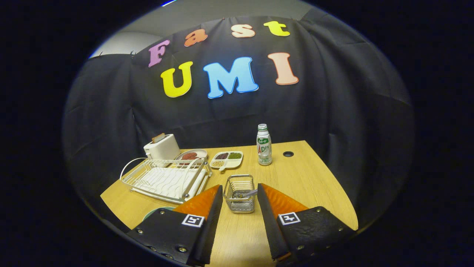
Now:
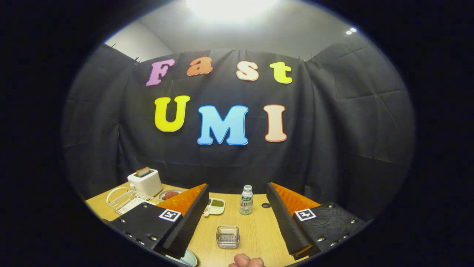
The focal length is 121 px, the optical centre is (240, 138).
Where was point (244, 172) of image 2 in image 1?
[260, 120]
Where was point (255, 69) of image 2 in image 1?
[250, 28]
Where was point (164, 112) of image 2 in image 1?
[172, 81]
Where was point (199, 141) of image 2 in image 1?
[210, 96]
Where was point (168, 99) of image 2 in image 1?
[172, 69]
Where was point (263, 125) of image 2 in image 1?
[270, 70]
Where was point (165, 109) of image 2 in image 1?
[172, 78]
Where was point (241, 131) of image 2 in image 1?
[249, 78]
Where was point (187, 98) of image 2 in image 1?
[190, 62]
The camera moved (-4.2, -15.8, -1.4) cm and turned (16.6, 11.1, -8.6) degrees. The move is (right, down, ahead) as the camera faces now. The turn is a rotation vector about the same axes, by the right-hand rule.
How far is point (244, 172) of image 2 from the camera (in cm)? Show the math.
Same point in image 1: (260, 120)
Lens distortion: too large to triangulate
Depth: about 83.1 cm
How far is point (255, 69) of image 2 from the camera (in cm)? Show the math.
Same point in image 1: (250, 28)
Lens distortion: too large to triangulate
Depth: about 81.6 cm
